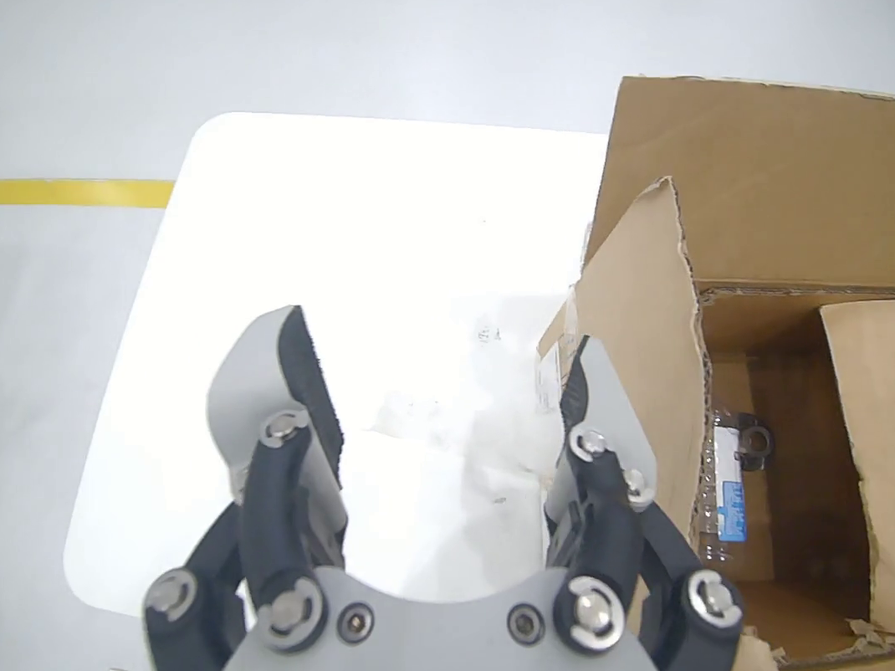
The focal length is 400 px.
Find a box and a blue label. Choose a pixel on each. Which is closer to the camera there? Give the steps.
Box: at (788, 250), depth ~ 25.5 cm
Blue label: at (732, 514), depth ~ 31.7 cm
Compare the depths: 25.5 < 31.7
Answer: box
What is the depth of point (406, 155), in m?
0.49
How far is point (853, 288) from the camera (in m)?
0.27
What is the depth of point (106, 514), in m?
0.39
